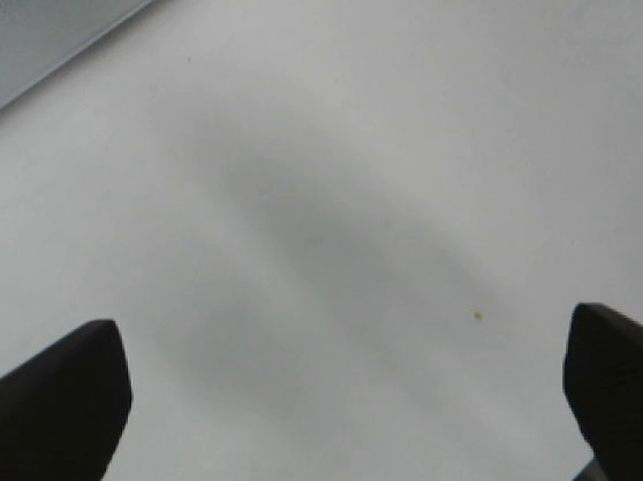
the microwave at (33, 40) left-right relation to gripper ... Left
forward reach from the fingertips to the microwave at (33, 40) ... 21 cm
